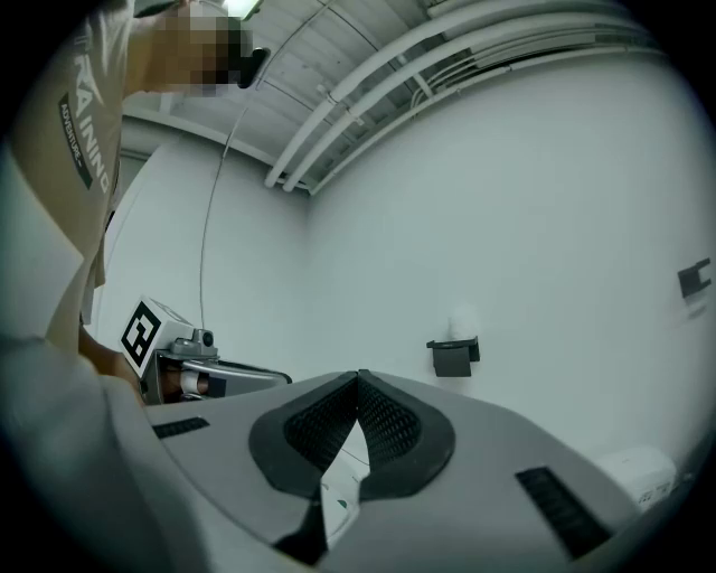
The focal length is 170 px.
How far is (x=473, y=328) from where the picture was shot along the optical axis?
0.558 meters

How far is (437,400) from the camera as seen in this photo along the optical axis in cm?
6.4

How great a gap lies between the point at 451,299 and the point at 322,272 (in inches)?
36.54

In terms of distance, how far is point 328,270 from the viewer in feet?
4.041

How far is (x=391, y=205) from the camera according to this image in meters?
0.924

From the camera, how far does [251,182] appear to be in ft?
4.142

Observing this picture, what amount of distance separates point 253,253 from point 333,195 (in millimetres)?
827

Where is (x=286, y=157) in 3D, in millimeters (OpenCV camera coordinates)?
(-574, -1023, 1099)

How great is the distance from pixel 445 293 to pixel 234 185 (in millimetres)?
1767

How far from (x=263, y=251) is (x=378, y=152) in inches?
46.03

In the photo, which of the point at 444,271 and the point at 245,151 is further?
the point at 245,151

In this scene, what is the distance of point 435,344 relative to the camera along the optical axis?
0.557m

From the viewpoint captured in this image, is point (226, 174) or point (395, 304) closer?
point (395, 304)

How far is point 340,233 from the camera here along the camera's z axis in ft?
3.949

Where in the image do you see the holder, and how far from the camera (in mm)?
[453, 357], 508 mm

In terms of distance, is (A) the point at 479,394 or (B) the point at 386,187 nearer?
(A) the point at 479,394

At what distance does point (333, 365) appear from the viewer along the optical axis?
103.4 cm

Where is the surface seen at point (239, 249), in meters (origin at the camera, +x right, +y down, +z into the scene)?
(-0.885, -0.272, 1.094)
